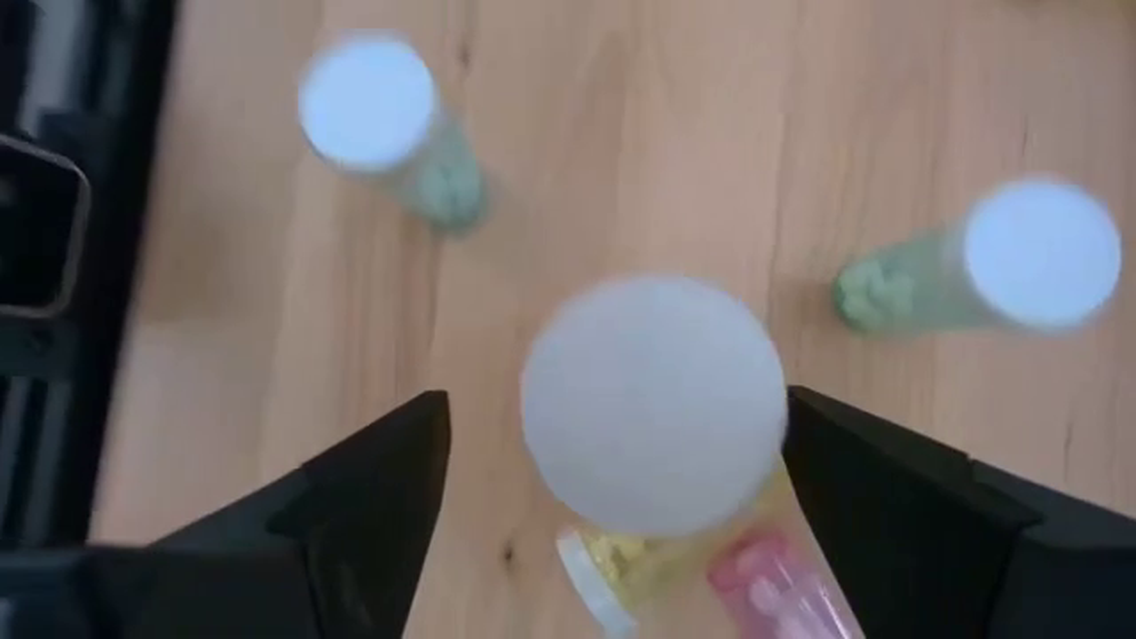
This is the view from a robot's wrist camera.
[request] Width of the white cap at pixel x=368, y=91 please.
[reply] I'd say 2.6 cm.
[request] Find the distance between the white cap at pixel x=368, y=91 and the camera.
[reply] Somewhere near 10.8 cm.
